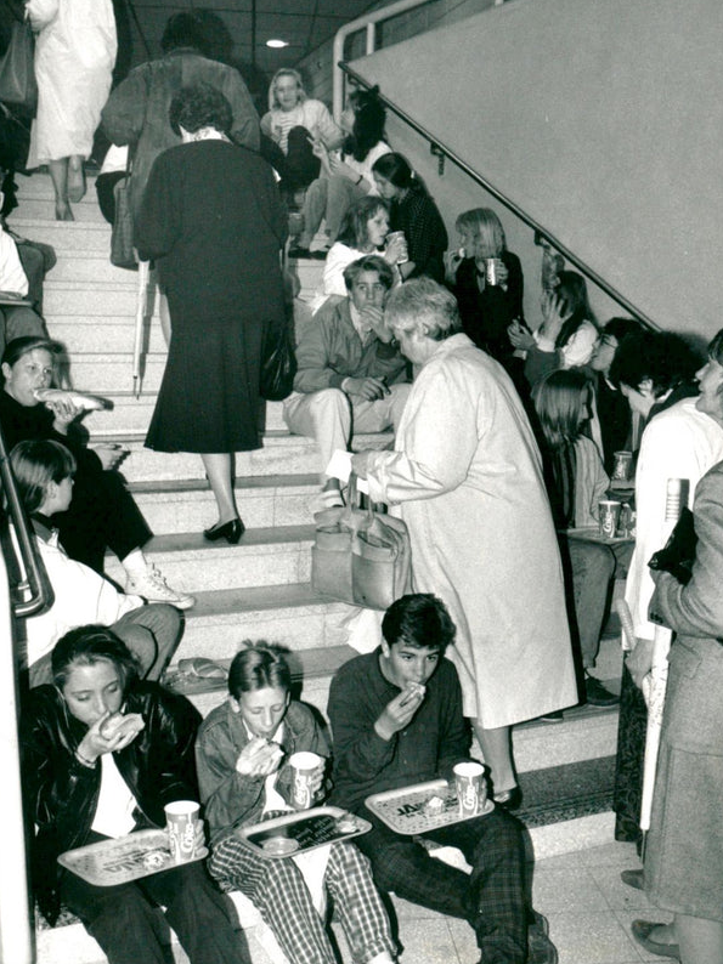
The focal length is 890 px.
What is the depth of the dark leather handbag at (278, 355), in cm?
377.0
